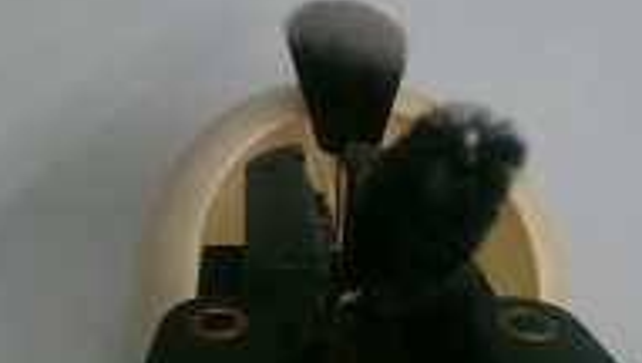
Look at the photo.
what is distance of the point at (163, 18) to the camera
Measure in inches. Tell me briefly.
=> From the lens, the point at (163, 18) is about 10.8 in away.
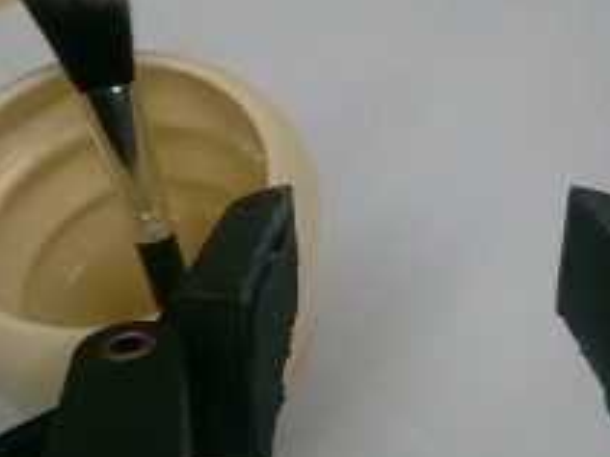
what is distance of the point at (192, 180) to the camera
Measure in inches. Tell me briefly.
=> From the lens, the point at (192, 180) is about 9.0 in away.
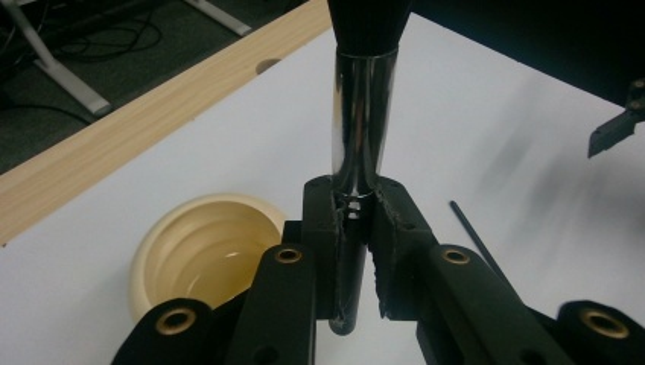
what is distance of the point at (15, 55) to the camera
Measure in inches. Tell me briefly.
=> From the lens, the point at (15, 55) is about 51.2 in away.
